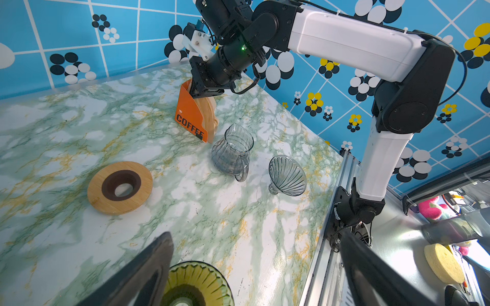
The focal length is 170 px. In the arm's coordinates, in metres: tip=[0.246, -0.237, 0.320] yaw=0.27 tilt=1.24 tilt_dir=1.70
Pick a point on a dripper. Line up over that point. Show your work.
Dripper: pixel (196, 286)
Where the gripper would land: (200, 280)
Offset right in the picture ≈ -0.004 m
Offset up in the picture ≈ -0.005 m
Picture right, in the arm's axes = (cos(yaw), sin(yaw)) = (cos(0.27), sin(0.27)) = (0.964, 0.267)
Picture up, in the arm's axes = (-sin(yaw), cos(yaw)) = (-0.267, 0.964)
Move = offset right × picture right + offset up × picture up = -0.004 × (0.964, 0.267) + (-0.005) × (-0.267, 0.964) = (-0.003, -0.006) m
New position = tip + move = (0.246, -0.237) + (-0.003, -0.006) = (0.243, -0.243) m
Length of the move = √((-0.003)² + (-0.006)²) = 0.007 m
Lined up to begin with (within 0.02 m)? 0.007 < 0.02, so yes
